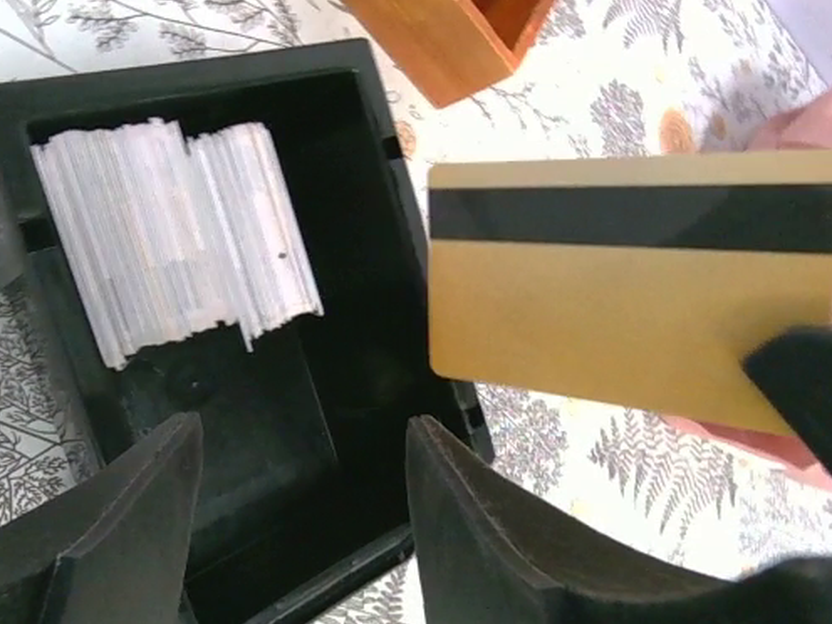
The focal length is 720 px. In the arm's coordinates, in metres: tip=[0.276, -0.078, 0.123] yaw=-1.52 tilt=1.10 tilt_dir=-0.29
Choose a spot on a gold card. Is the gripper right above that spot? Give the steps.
Gold card: pixel (624, 269)
Where the gripper would land: (121, 425)
Error right in the picture ≈ 0.049 m
Error up in the picture ≈ 0.033 m
Picture right, in the arm's axes = (cos(yaw), sin(yaw)) = (cos(-1.52), sin(-1.52)) = (0.051, -0.999)
Picture up, in the arm's axes = (-sin(yaw), cos(yaw)) = (0.999, 0.051)
Move = error right × picture right + error up × picture up = 0.049 × (0.051, -0.999) + 0.033 × (0.999, 0.051) = (0.035, -0.047) m
Goal = tip + move = (0.276, -0.078) + (0.035, -0.047) = (0.311, -0.125) m
Length of the move = √(0.035² + (-0.047)²) = 0.059 m
Lined up (within 0.02 m)? 0.059 ≥ 0.02, so no
